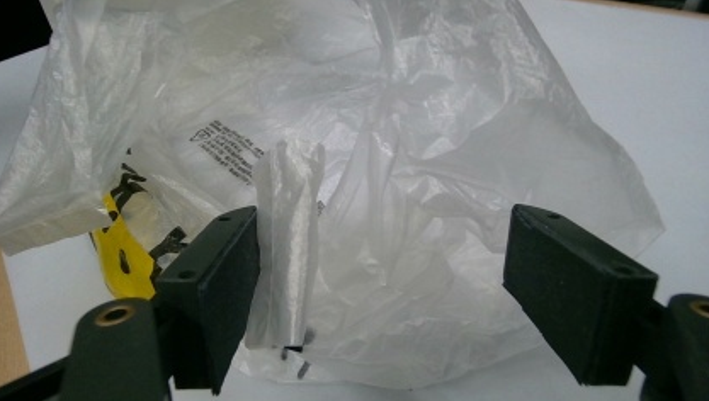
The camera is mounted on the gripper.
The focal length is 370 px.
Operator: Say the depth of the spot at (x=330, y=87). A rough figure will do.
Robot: ~30 cm.
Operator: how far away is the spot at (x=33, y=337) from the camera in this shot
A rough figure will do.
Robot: ~19 cm.
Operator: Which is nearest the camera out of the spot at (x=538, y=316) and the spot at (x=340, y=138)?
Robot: The spot at (x=538, y=316).
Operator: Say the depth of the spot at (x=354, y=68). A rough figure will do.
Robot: ~31 cm.
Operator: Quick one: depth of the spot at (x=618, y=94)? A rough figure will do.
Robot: ~26 cm.
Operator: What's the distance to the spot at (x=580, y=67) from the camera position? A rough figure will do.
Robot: ~29 cm.
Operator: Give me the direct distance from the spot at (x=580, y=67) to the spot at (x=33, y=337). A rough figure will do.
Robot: ~40 cm.
